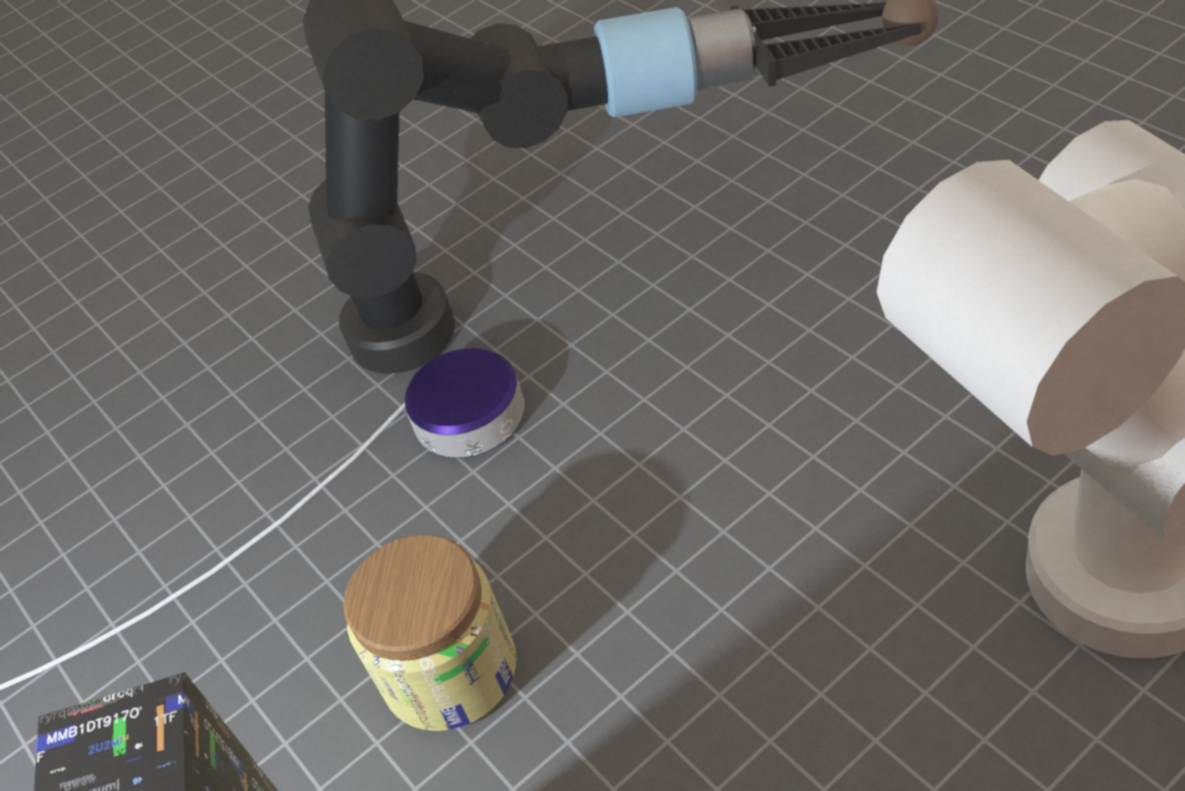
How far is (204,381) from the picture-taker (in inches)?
42.34

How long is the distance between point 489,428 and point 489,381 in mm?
39

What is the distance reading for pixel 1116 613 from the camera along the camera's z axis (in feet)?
2.48

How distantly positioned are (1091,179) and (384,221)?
484 millimetres

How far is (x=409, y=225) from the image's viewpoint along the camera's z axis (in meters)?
1.16

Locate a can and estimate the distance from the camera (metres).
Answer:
[465,402], 0.959 metres

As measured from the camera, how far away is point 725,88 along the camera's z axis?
47.81 inches

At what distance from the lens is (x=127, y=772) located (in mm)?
499

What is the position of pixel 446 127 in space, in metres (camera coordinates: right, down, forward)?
(-0.138, -0.253, 1.252)

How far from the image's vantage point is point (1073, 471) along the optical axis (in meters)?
0.87

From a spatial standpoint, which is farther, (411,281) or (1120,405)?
(411,281)

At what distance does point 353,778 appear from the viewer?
0.81 meters

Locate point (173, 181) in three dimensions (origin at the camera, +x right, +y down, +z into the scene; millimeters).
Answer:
(-402, -206, 1273)

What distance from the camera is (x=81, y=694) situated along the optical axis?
35.04 inches

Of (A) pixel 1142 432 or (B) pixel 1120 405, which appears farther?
(A) pixel 1142 432

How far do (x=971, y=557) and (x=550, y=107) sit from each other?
1.457 feet

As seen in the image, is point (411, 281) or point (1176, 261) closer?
point (1176, 261)

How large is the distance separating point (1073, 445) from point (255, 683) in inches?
21.71
